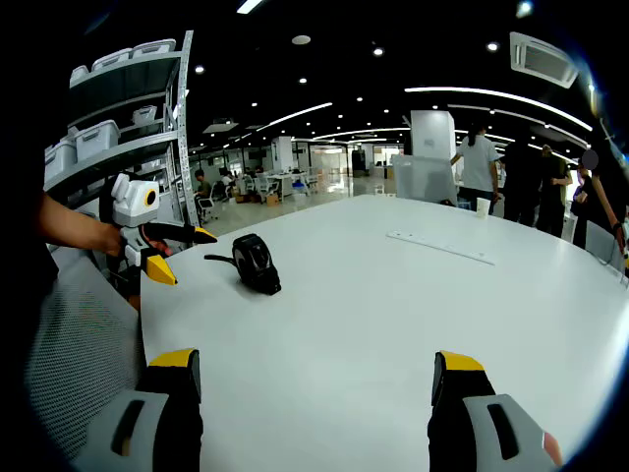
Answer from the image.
Tell me if pixel [345, 265] is beyond 60 centimeters from the camera.
A. No
B. Yes
Answer:
A. No
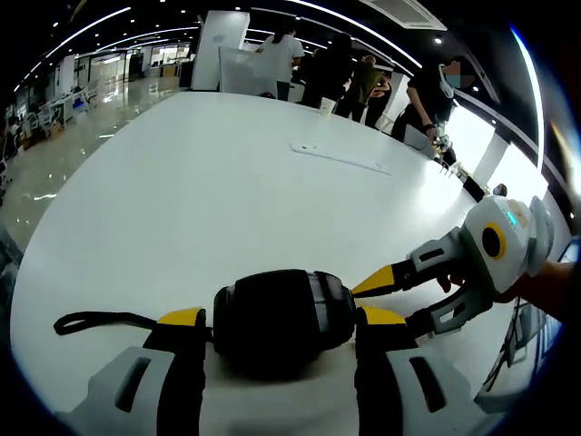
Tell me if pixel [227, 173] is beyond 50 centimeters from the camera.
A. Yes
B. No
Answer:
B. No
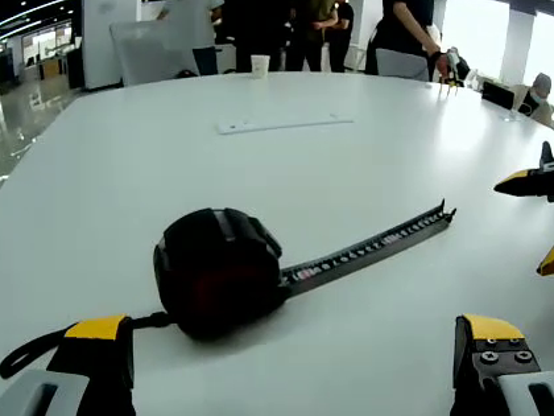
Tell me if pixel [139, 45] is beyond 200 centimeters from the camera.
A. Yes
B. No
Answer:
B. No
